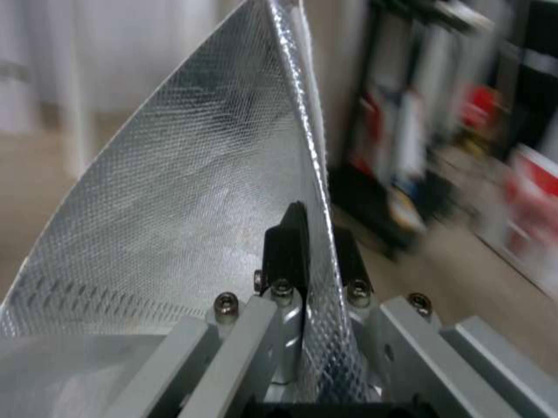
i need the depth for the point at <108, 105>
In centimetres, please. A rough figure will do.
127 centimeters
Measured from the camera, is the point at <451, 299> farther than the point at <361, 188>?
Nope
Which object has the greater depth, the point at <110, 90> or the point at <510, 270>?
The point at <110, 90>
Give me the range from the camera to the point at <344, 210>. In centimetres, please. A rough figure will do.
105 centimeters
